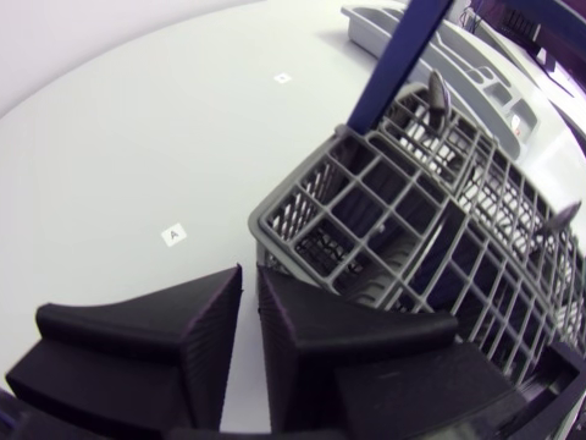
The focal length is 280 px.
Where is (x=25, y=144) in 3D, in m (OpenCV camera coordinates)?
(-0.344, -0.092, 0.222)

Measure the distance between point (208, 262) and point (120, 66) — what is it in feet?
1.083

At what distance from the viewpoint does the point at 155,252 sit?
0.200m

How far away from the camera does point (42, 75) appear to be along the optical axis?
0.263 meters

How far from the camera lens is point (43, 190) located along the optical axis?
203 millimetres

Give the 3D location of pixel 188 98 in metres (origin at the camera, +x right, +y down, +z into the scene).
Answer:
(-0.118, -0.140, 0.280)

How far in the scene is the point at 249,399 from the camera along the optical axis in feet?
0.537

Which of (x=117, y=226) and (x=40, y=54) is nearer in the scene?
(x=117, y=226)

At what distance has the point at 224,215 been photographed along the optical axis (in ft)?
0.730

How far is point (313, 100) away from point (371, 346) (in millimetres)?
306

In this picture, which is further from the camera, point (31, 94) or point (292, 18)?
point (292, 18)

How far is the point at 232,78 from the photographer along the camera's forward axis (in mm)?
305

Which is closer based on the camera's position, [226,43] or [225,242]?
[225,242]

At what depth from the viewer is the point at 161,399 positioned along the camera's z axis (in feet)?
0.104

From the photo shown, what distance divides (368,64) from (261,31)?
7.07 inches

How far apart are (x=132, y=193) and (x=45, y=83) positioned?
33.5 centimetres

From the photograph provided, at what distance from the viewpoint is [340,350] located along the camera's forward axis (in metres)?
0.039

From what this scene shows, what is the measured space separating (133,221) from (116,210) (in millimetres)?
23

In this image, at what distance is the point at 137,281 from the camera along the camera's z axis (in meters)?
0.187

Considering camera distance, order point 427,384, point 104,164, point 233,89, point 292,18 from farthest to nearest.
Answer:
1. point 292,18
2. point 233,89
3. point 104,164
4. point 427,384

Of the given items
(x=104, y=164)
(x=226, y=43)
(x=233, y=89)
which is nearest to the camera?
(x=104, y=164)

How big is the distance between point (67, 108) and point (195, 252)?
0.286 meters

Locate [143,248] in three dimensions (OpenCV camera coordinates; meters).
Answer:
(-0.119, 0.025, 0.199)
